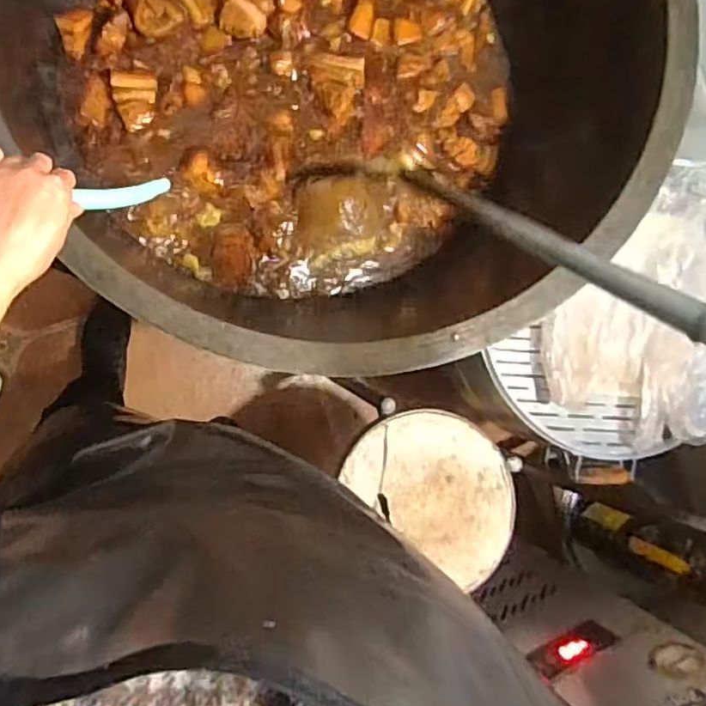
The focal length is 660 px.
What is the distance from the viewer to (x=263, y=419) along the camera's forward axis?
1462 millimetres

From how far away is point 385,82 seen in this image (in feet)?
2.955

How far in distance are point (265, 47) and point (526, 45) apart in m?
0.364

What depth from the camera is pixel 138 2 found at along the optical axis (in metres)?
0.782

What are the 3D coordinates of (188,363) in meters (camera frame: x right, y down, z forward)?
(-0.338, 0.018, 1.309)

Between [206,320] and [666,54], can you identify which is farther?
[666,54]

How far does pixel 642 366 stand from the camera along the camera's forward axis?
108.8 centimetres

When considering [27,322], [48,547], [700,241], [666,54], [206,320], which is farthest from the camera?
[27,322]

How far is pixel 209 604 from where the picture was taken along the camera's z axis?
242mm

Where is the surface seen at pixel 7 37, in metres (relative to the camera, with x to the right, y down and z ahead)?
(-0.363, -0.332, 0.601)

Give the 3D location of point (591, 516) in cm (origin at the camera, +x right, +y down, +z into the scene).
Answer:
(41.8, 28.4, 137.3)

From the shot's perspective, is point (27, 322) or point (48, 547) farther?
point (27, 322)

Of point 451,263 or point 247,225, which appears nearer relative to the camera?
point 247,225

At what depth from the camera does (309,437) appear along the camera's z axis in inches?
58.29

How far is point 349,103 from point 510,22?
267 mm

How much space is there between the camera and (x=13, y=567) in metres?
0.236

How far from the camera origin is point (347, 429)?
1494mm

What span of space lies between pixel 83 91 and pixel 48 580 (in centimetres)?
71.9

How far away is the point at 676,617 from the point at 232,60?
114.3 cm

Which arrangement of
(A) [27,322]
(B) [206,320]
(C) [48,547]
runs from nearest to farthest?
(C) [48,547] → (B) [206,320] → (A) [27,322]

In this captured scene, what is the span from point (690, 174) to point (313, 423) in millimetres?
844

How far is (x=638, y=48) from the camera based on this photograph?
0.777 meters

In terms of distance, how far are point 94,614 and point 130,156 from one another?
0.680 m
